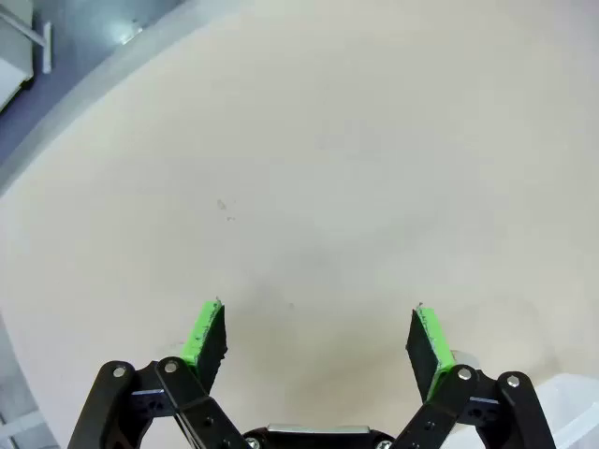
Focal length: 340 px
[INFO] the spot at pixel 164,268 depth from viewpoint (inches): 10
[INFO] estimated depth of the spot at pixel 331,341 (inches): 9
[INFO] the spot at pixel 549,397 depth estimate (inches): 8
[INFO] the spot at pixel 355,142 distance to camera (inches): 10
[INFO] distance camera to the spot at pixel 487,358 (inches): 8
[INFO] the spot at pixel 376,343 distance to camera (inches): 9
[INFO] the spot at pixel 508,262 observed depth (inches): 9
